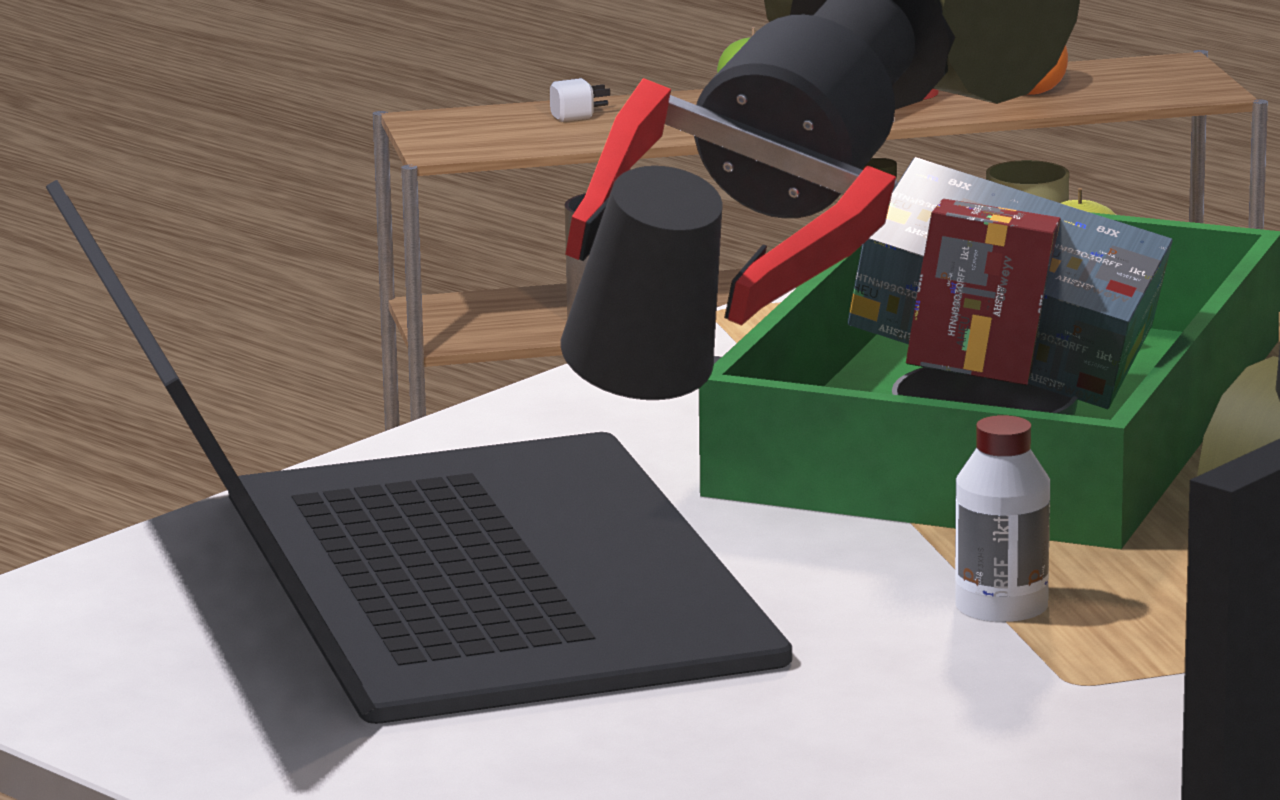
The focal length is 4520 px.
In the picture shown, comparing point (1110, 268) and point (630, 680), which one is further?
point (1110, 268)

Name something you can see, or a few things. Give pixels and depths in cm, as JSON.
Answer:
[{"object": "laptop", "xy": [483, 565], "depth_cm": 257.0}, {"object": "bottle", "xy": [1002, 525], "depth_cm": 249.3}]

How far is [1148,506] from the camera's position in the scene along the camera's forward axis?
8.723 ft

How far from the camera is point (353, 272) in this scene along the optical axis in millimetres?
6025

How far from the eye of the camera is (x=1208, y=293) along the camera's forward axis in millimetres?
2935

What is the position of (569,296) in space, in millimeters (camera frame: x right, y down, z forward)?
(-59, -87, 3787)

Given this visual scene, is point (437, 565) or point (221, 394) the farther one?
point (221, 394)

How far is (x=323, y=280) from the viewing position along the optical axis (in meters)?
6.00

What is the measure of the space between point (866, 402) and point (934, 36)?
0.49 meters

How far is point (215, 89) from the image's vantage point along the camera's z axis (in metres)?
6.85

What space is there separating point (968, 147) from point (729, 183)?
4417 millimetres

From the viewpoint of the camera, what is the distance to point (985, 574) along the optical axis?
2505 millimetres

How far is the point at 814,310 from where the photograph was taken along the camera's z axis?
2829 millimetres

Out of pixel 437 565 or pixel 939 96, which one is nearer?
pixel 437 565

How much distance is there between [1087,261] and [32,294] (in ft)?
11.23

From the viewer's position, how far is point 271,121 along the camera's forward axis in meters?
6.69

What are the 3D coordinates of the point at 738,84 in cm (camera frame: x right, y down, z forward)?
(4.6, -14.6, 208.9)

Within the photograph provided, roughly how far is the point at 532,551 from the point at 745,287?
62.9 centimetres
